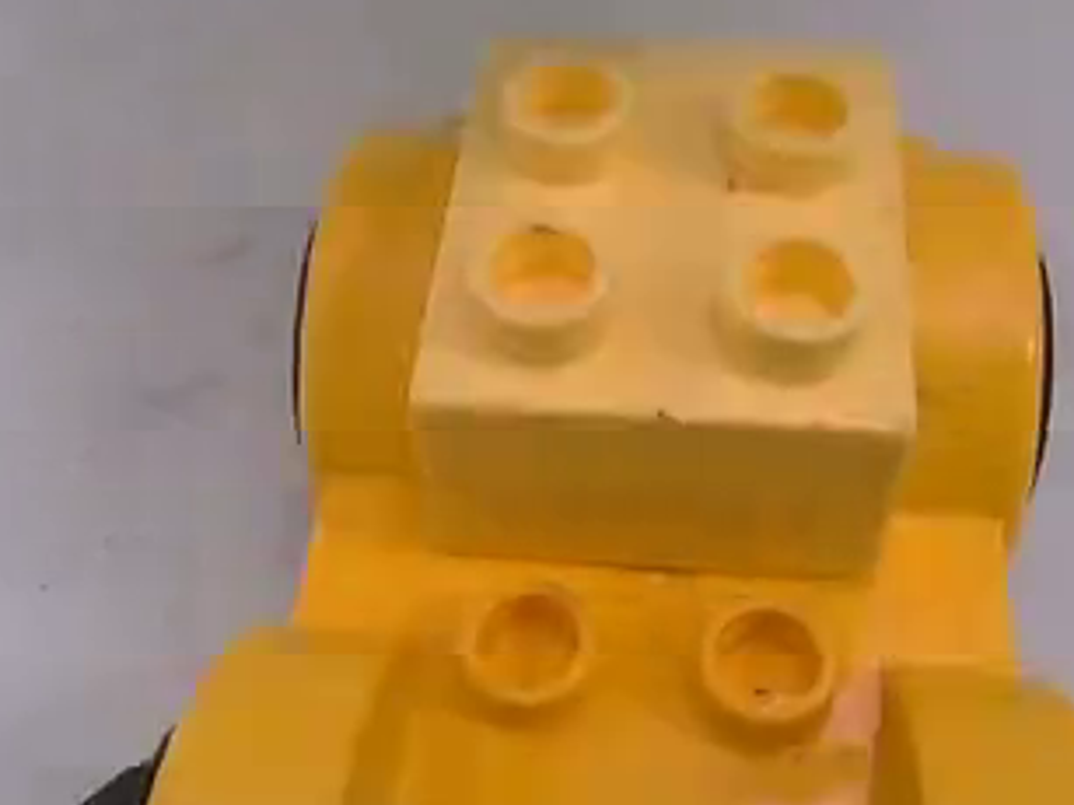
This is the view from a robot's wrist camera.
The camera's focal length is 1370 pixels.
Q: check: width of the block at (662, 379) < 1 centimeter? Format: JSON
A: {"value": false}
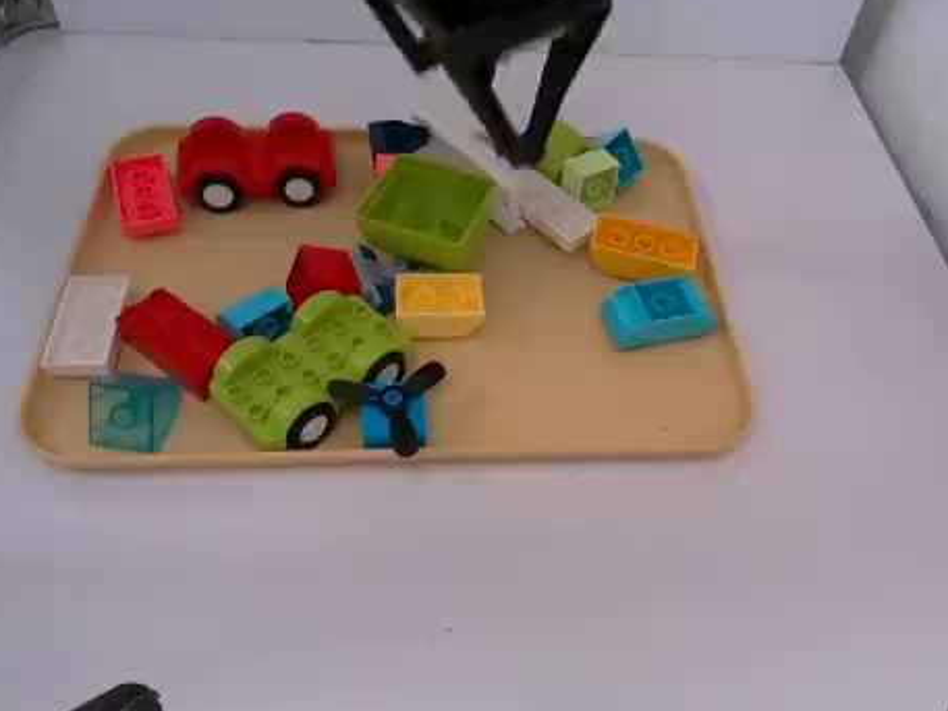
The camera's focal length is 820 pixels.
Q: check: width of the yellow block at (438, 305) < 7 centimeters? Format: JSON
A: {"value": true}
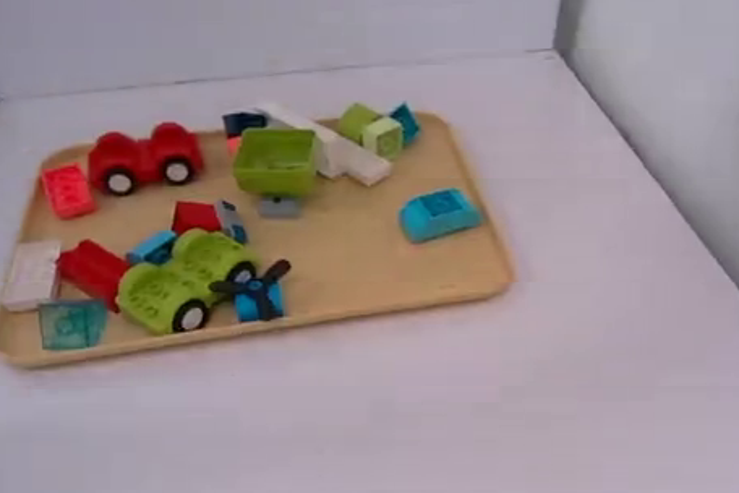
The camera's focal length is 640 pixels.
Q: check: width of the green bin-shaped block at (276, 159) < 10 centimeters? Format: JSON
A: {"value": true}
